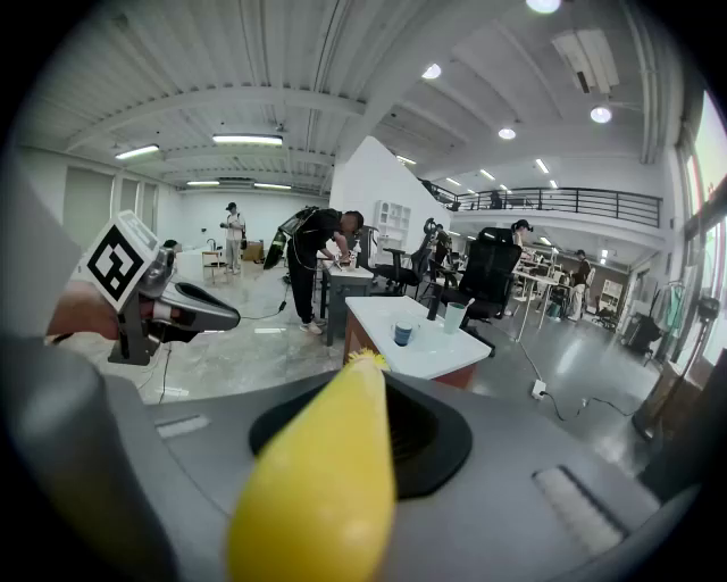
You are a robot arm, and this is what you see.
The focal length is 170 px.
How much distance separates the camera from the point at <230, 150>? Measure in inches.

99.4 inches

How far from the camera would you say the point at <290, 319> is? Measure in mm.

2094 millimeters

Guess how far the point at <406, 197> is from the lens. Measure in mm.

4410 millimeters

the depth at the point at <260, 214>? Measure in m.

4.804 meters

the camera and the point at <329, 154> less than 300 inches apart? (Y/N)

Y

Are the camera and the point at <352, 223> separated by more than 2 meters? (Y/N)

N

